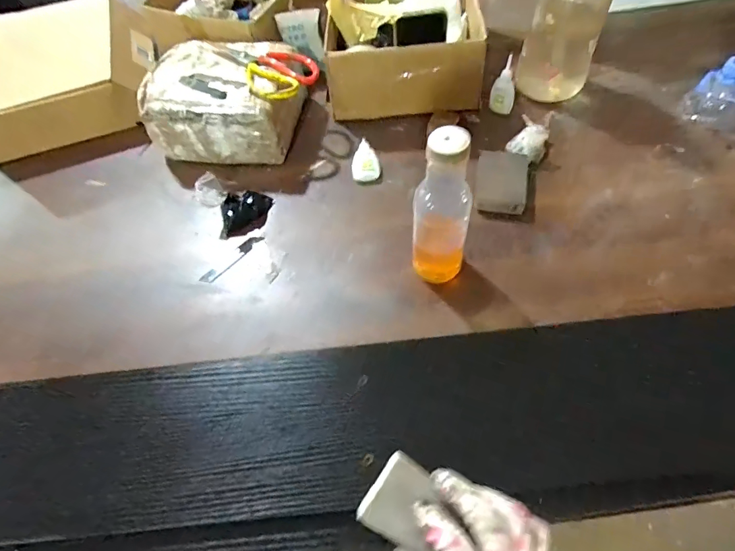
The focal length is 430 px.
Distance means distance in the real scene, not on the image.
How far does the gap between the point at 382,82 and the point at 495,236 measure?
31.9 centimetres

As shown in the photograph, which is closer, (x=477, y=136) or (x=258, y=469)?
(x=258, y=469)

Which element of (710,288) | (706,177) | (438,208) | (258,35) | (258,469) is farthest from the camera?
(258,35)

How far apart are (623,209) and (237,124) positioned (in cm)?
55.4

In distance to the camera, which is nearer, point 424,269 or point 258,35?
point 424,269

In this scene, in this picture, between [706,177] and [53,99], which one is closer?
[706,177]

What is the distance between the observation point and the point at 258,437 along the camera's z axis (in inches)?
15.01

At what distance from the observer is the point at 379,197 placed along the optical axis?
0.646 metres

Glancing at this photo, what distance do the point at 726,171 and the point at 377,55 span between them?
532mm

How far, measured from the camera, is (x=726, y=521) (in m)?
1.045

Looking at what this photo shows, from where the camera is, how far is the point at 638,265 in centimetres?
55.2

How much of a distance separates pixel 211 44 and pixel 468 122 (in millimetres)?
428

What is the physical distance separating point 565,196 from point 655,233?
0.403ft

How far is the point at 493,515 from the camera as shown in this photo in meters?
0.281

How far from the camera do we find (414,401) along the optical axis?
16.01 inches

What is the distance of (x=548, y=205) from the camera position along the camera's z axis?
24.23 inches

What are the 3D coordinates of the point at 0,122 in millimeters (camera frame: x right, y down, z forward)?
(-617, -257, 729)

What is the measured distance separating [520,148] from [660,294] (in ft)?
0.888

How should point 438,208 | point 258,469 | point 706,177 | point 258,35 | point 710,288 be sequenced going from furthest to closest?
1. point 258,35
2. point 706,177
3. point 710,288
4. point 438,208
5. point 258,469

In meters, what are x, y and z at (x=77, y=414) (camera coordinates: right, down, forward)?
(-0.281, 0.134, 0.420)

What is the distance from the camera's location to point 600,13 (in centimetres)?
62.2

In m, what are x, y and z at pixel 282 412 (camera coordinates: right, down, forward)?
(-0.077, 0.124, 0.393)

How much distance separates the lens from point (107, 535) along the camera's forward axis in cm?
35.3
